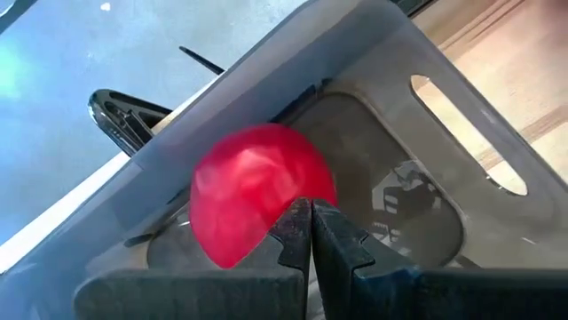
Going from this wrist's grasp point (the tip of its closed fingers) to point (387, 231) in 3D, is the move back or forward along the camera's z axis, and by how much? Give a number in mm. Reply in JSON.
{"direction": "forward", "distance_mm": 56}

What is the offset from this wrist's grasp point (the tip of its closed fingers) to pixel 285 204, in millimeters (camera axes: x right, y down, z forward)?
(-10, -2, 7)

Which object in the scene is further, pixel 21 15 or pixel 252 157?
pixel 21 15

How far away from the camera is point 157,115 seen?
0.200 meters

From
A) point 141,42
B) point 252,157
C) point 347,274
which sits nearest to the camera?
point 347,274

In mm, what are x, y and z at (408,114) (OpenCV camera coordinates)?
(70, -28, 164)

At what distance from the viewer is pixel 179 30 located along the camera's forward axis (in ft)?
3.624

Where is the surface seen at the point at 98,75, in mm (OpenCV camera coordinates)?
(-769, -359, 1171)

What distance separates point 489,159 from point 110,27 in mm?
1420

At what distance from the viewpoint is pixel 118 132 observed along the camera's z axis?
15.2cm

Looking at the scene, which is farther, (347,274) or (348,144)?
(348,144)

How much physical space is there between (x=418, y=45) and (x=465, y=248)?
0.384ft

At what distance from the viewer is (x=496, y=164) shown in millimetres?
156

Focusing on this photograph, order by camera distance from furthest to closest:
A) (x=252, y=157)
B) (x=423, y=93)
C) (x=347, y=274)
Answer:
(x=423, y=93), (x=252, y=157), (x=347, y=274)

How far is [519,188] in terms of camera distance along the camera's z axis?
0.154 metres

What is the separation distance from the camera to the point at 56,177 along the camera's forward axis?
119.8 centimetres

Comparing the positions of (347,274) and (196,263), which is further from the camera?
(196,263)

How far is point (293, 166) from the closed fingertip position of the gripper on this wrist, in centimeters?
2.2

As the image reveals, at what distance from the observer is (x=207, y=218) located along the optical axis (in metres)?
0.123

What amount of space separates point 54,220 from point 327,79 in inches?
8.49

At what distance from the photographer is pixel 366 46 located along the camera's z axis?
0.541 feet

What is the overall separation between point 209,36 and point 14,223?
1.174 meters

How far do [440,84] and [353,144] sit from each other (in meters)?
0.059

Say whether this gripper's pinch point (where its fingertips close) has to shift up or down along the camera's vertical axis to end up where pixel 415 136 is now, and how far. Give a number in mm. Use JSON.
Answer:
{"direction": "up", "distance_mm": 34}

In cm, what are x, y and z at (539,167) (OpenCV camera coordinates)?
(13.6, 0.3, 15.2)

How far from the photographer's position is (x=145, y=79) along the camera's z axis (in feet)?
3.702

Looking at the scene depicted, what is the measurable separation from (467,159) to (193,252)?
0.172 metres
